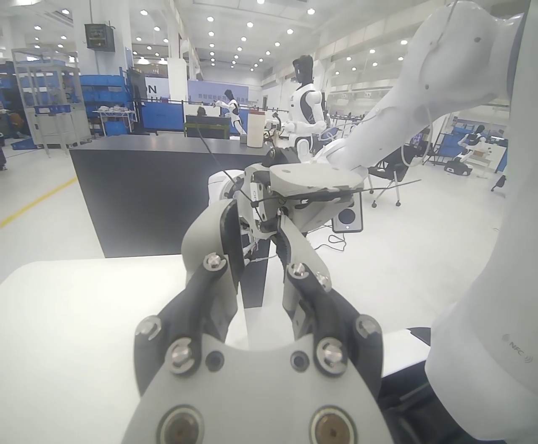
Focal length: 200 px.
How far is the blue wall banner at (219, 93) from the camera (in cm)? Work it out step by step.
Real size ≈ 183.8 cm
Endpoints: (188, 90), (248, 97)
Size in pixels = √((248 - 188)² + (97 - 90)²) = 60 px
Depth = focal length · real size / size in pixels = 200 · 183.8 / 60 = 612.7 cm
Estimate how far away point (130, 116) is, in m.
5.51
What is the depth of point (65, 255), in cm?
151.5
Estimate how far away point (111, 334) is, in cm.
38.2
